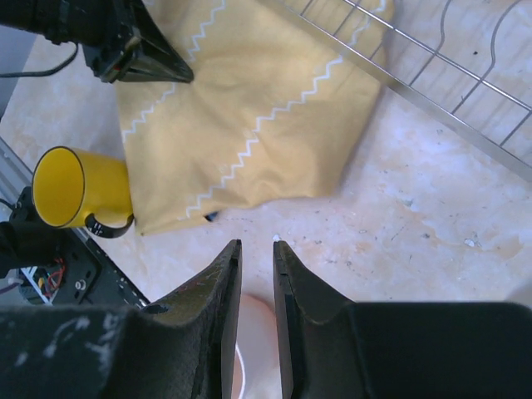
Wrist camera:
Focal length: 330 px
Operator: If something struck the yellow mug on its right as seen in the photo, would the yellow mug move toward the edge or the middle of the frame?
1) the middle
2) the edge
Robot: 2
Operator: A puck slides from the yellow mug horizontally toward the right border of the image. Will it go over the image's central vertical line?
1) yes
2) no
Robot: 1
